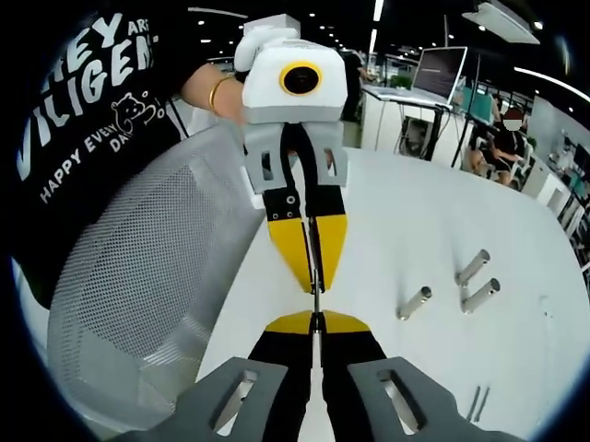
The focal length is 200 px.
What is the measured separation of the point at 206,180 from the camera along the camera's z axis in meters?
0.248

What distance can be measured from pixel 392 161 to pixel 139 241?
0.543 m

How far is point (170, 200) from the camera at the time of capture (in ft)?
0.656

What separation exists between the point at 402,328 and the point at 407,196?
0.261 m

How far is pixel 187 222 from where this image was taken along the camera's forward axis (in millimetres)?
226

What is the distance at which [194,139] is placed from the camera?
0.720 ft

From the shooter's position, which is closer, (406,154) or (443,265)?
(443,265)

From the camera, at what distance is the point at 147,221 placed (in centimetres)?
17.3

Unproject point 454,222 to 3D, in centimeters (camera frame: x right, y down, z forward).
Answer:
(28.5, -0.4, 29.9)

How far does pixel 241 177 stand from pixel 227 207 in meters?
0.058

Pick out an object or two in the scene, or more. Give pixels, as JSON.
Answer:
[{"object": "grey mesh chair", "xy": [139, 305]}]

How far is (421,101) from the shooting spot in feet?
1.389

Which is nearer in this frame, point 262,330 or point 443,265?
point 262,330

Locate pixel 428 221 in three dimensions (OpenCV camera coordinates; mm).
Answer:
(217, -6, 302)

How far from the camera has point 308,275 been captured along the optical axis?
112 mm

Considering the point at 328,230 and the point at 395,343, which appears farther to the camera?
the point at 395,343

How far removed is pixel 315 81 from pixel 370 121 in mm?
1963

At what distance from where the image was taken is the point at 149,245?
175 millimetres
